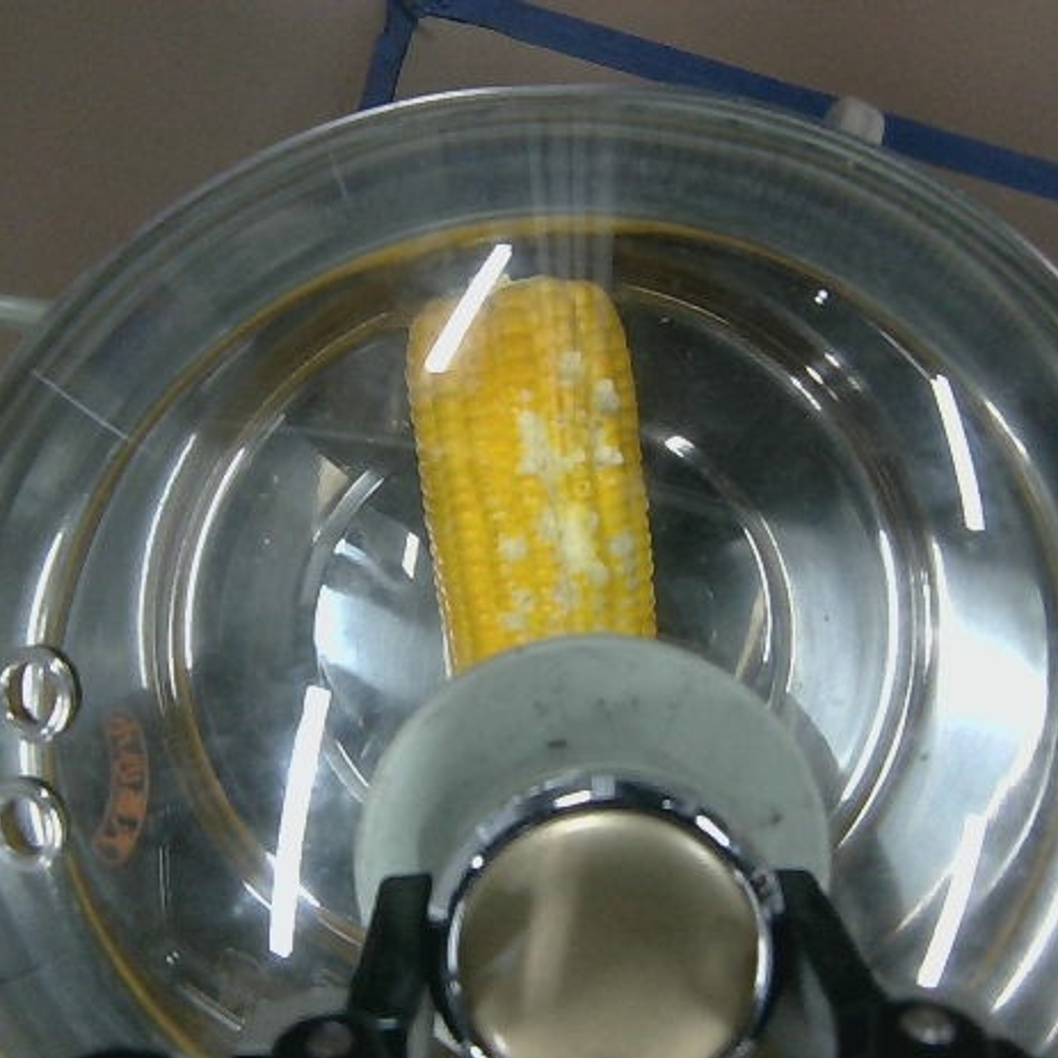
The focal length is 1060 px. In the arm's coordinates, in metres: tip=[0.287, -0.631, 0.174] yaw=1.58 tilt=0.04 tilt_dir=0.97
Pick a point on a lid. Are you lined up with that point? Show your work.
Lid: at (757, 263)
Where the gripper would land: (594, 931)
Gap right in the image ~ 0.037 m
Gap up in the image ~ 0.104 m
Image right, in the arm's axes = (cos(yaw), sin(yaw)) = (cos(1.58), sin(1.58)) = (-0.009, 1.000)
Image up, in the arm's axes = (-sin(yaw), cos(yaw)) = (-1.000, -0.009)
Move = gap right * image right + gap up * image up = 0.037 * (-0.009, 1.000) + 0.104 * (-1.000, -0.009) = (-0.104, 0.036) m
Target = tip + move = (0.287, -0.631) + (-0.104, 0.036) = (0.183, -0.595) m
Distance to move = sqrt((-0.104)**2 + 0.036**2) = 0.110 m
Lined up (within 0.02 m)? 0.110 >= 0.02, so no
